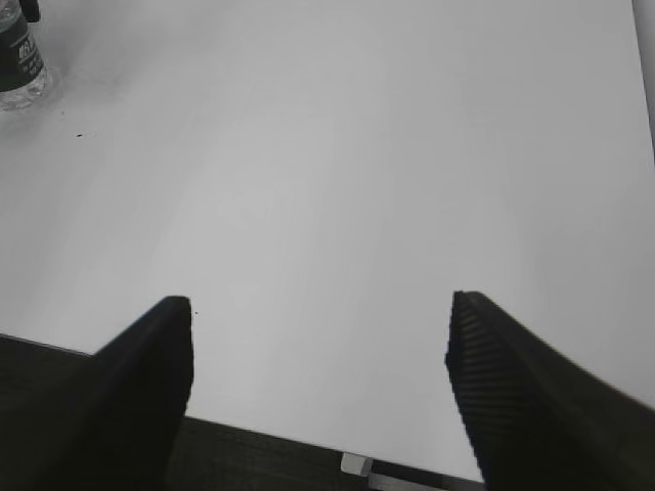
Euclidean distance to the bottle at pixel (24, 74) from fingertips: 38 cm
